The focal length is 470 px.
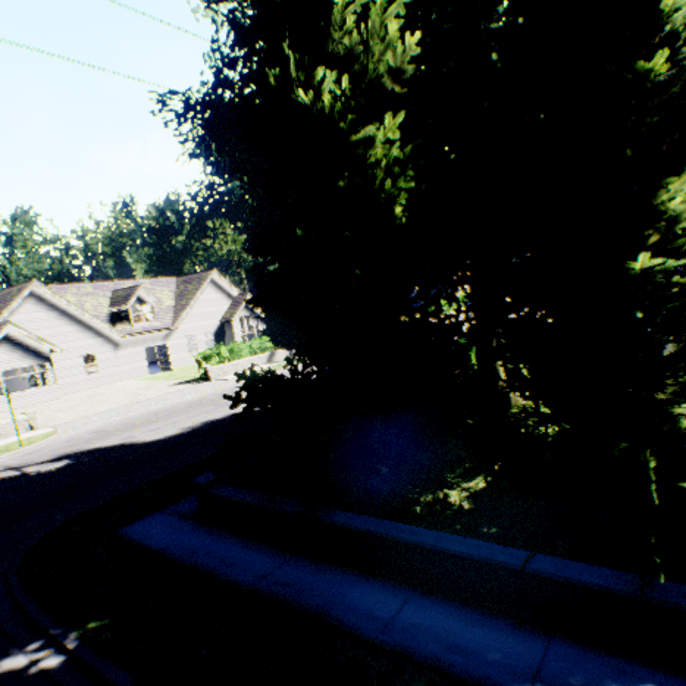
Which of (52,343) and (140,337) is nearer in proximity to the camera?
(52,343)

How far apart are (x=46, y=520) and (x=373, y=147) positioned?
10719 millimetres

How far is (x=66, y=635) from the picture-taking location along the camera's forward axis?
6.08 metres

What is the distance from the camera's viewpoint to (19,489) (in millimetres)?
12761

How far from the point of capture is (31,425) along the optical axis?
67.1 ft

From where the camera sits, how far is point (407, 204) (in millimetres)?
7846

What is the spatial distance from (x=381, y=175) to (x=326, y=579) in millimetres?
6110

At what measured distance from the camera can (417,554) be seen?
653 centimetres

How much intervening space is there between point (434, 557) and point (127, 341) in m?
34.0

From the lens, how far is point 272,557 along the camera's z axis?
7618 millimetres

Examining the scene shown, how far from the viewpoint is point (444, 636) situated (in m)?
5.46

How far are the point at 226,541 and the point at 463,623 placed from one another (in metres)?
4.56

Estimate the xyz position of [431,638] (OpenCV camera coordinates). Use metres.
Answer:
(1.06, 3.60, 5.45)

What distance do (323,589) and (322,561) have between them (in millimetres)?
746

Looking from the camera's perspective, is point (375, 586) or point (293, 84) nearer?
point (375, 586)

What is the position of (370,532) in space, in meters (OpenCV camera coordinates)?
(0.41, 2.90, 6.92)

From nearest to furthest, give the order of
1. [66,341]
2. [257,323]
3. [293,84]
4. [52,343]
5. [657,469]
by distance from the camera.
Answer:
[657,469] < [293,84] < [52,343] < [66,341] < [257,323]

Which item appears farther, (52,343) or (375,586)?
(52,343)

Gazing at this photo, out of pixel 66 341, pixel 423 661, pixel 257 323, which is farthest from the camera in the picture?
pixel 257 323

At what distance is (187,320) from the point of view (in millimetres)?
39801

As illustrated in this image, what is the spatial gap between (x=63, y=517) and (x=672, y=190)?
1267cm

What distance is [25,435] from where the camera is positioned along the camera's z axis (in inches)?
769

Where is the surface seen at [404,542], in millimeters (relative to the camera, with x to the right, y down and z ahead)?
(881, 2918, 6630)
